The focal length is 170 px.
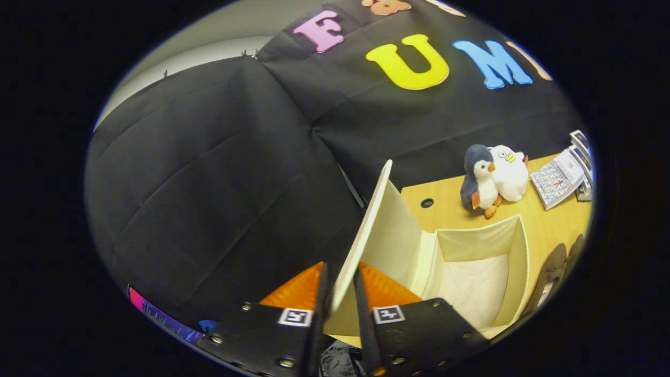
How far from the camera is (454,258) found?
30.1 centimetres

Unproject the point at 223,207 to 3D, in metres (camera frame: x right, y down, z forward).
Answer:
(-0.403, 0.075, 0.538)

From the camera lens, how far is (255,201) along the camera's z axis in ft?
2.069

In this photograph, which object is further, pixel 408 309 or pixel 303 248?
pixel 303 248

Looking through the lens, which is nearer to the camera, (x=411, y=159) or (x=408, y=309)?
(x=408, y=309)

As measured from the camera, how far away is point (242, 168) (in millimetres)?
613

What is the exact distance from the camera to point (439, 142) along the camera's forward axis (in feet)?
2.215

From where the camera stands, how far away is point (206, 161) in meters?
0.510

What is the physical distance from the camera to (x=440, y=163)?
732mm

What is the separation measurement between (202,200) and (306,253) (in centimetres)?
52.2

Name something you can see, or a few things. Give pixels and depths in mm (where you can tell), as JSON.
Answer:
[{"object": "calculator", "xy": [557, 180]}, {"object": "bench", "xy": [445, 196], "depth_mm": 600}, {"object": "pale wall", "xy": [216, 39]}, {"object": "box", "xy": [517, 263]}]

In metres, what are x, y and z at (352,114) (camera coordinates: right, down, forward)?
(0.084, -0.419, 0.788)

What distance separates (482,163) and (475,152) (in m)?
0.039

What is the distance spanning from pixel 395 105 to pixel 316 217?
2.316 feet

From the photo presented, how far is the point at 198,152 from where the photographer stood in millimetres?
489

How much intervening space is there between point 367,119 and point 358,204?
551 mm

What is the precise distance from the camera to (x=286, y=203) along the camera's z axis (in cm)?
72.5

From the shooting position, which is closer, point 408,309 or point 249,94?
point 408,309
